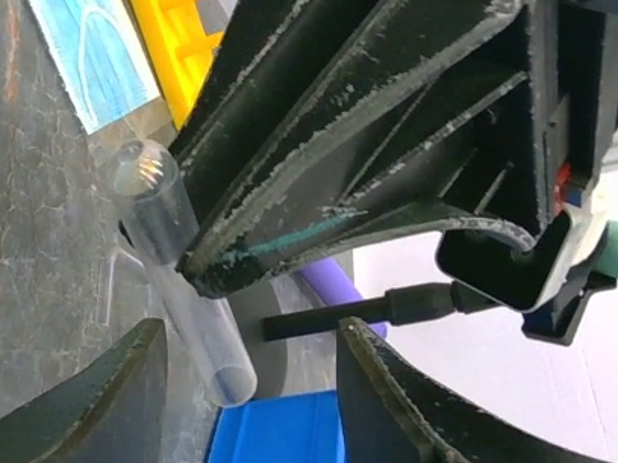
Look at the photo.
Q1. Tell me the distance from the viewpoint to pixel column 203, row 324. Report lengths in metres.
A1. About 0.133 metres.

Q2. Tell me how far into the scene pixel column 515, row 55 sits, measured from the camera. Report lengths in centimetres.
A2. 13.4 centimetres.

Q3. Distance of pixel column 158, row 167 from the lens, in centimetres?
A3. 10.8 centimetres, roughly.

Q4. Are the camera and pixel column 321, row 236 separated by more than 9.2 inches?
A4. nope

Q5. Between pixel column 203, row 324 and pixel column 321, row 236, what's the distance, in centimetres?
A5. Close to 3.1 centimetres.

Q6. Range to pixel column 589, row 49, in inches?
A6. Looks like 5.8 inches.

